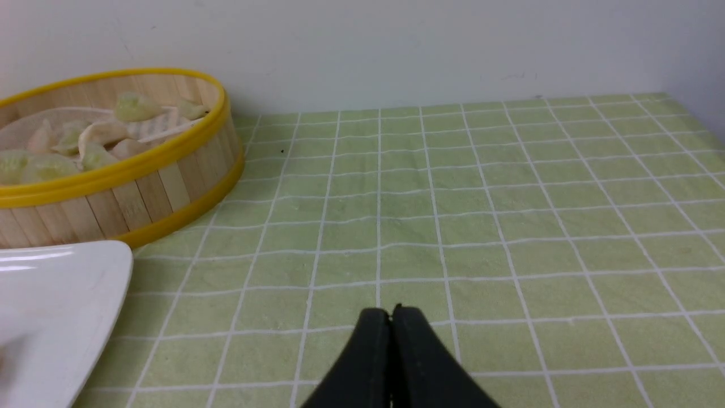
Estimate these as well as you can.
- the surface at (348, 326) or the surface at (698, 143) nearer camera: the surface at (348, 326)
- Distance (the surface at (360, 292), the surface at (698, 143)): 35.9 cm
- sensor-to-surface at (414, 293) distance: 34.4 cm
